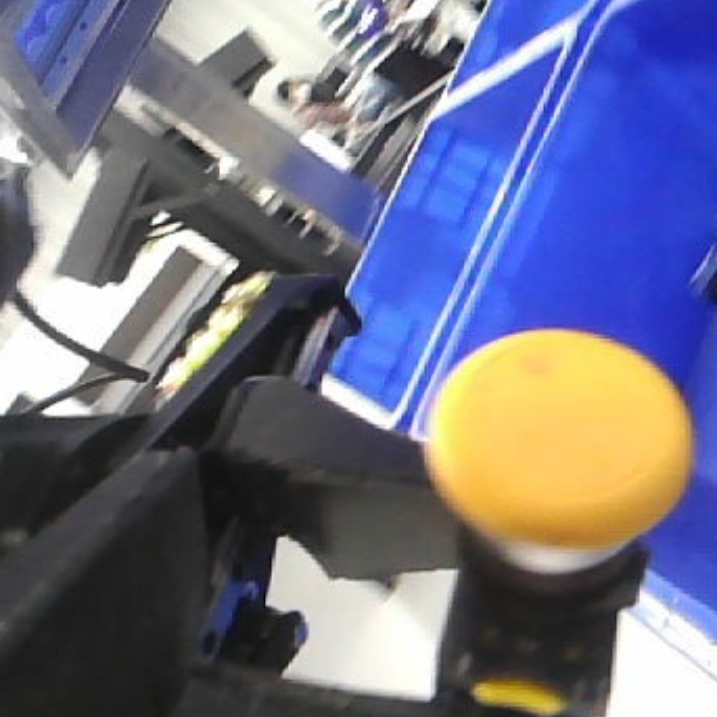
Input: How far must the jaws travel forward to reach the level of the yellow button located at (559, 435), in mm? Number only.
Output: 27
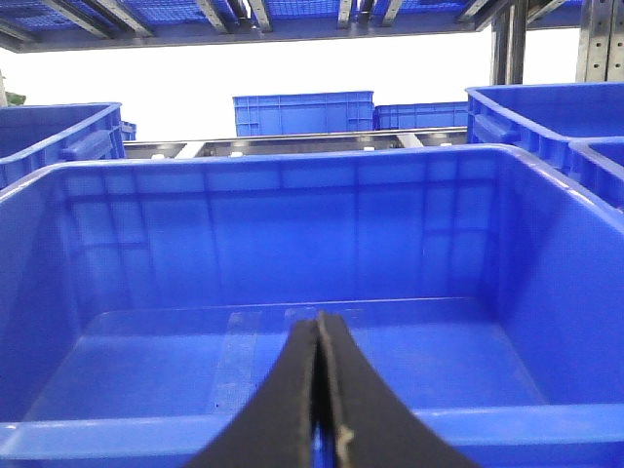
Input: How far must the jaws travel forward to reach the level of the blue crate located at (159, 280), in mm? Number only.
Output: 336
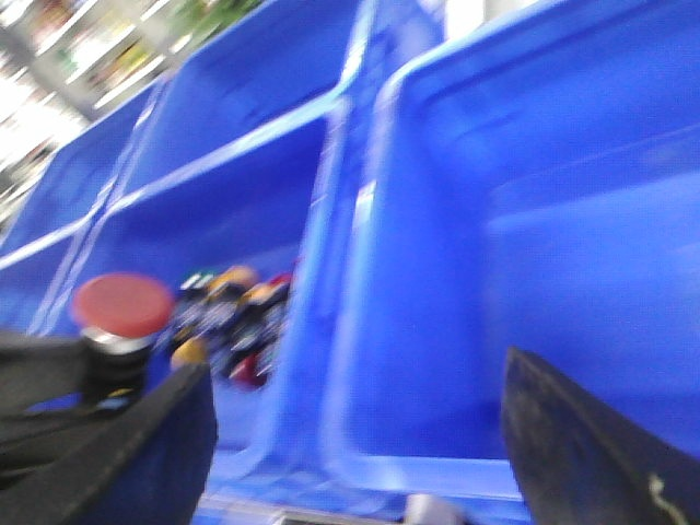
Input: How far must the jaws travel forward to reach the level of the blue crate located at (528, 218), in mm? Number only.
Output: 364
